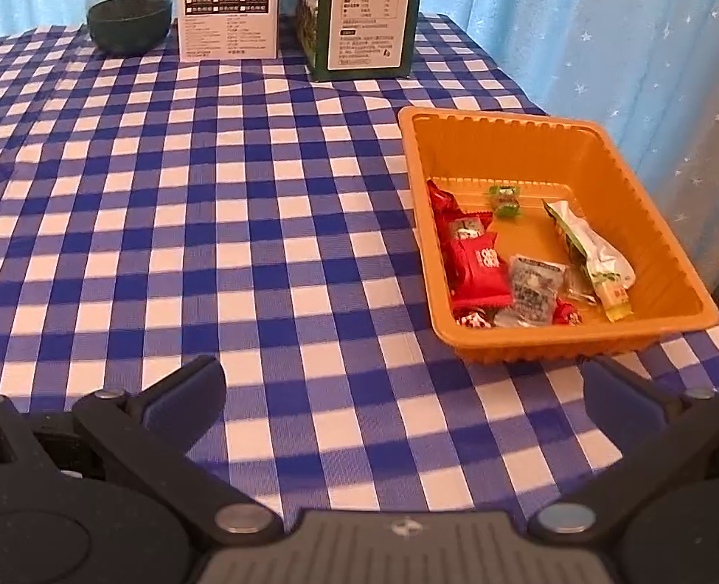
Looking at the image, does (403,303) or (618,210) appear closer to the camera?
(403,303)

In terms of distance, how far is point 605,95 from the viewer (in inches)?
37.73

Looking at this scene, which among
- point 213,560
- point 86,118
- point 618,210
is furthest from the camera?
point 86,118

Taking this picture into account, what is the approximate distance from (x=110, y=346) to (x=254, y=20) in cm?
47.2

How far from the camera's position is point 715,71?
94.2cm

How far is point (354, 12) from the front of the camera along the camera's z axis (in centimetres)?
58.2

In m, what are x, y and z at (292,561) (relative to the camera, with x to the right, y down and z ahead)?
(-0.008, 0.031, 0.057)

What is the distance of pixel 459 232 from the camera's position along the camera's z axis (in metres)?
0.437

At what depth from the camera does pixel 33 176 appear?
1.575 feet

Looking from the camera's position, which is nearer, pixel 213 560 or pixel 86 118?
pixel 213 560

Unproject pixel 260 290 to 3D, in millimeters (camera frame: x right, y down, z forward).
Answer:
(-76, 0, 418)

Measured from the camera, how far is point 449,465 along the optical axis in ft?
1.086

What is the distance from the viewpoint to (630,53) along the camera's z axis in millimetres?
881

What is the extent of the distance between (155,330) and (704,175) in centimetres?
127.3

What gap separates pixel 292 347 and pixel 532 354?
0.170 metres

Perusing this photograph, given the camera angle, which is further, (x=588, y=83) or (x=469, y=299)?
(x=588, y=83)

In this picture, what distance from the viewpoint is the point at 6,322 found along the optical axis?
1.204ft

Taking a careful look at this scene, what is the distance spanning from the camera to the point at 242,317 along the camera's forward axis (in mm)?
399

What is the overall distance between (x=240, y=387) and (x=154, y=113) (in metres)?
0.364

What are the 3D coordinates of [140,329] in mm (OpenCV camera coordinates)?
(-160, 30, 381)

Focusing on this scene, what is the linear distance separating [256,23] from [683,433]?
2.292 ft

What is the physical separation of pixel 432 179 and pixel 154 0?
47.5 centimetres

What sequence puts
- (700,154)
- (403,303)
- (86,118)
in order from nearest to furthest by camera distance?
(403,303), (86,118), (700,154)
